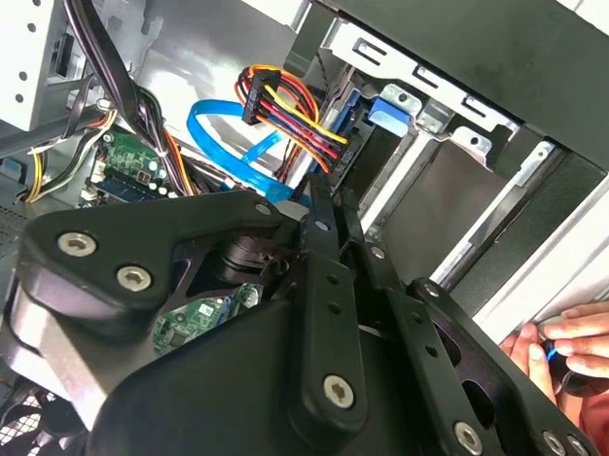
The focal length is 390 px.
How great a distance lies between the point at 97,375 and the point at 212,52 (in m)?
0.288

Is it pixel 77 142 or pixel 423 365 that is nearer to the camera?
pixel 423 365

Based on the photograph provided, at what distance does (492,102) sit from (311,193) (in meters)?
0.077

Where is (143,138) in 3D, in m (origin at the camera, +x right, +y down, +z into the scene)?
(-0.108, -0.060, 0.257)

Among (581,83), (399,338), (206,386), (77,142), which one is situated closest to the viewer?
(206,386)

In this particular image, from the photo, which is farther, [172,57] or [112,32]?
[172,57]

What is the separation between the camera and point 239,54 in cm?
29.7

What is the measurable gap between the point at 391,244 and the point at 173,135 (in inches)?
7.97

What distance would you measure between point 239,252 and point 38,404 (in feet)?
1.157

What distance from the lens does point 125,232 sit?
0.077 m

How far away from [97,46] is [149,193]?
162 millimetres

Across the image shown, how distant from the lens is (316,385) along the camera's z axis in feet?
0.204

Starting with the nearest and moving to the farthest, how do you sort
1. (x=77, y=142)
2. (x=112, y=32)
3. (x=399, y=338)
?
(x=399, y=338), (x=112, y=32), (x=77, y=142)

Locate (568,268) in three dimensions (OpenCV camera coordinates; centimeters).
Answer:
(25.2, 3.9, 36.7)

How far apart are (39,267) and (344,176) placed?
5.25 inches

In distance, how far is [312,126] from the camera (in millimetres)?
168

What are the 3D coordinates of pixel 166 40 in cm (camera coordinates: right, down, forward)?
(-10.7, -14.6, 29.5)

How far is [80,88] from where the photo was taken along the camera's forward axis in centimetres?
25.1

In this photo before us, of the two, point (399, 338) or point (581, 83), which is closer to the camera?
point (399, 338)

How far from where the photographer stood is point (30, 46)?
151 millimetres

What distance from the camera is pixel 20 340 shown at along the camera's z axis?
0.242 feet

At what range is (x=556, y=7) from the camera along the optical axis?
126 millimetres

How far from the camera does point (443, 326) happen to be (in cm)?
10.9
